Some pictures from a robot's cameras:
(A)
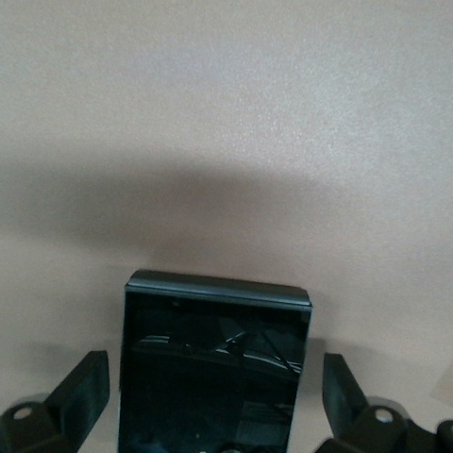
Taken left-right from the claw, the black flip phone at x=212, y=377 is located 1 mm to the left.
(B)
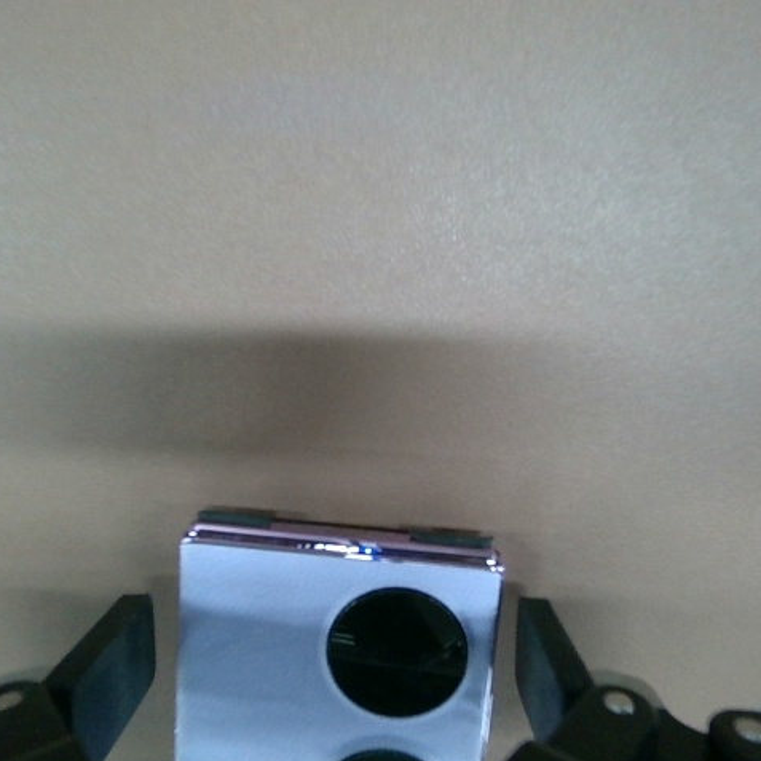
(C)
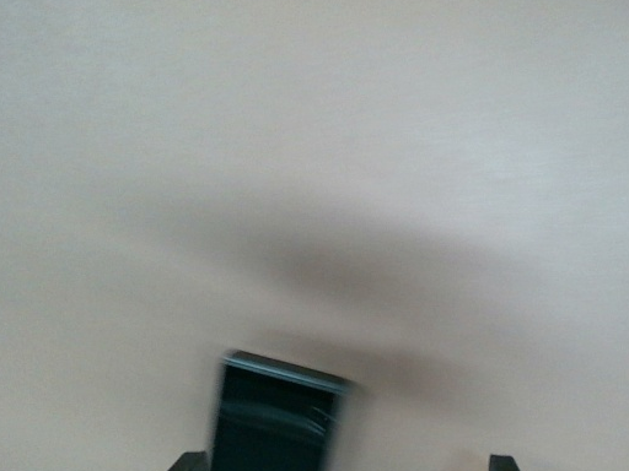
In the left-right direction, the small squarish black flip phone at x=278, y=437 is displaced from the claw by 49 mm to the left.
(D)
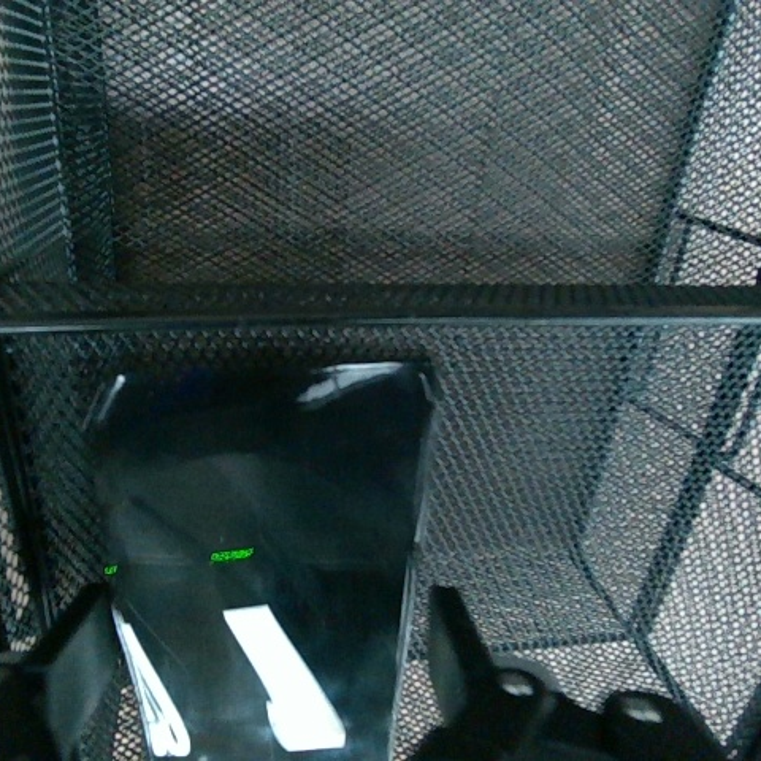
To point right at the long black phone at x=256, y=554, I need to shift 4 mm to the left and 18 mm up.
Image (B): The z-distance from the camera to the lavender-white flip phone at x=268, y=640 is 138 mm.
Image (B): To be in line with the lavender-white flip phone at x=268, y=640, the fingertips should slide 15 mm to the left.
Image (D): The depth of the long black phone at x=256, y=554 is 153 mm.
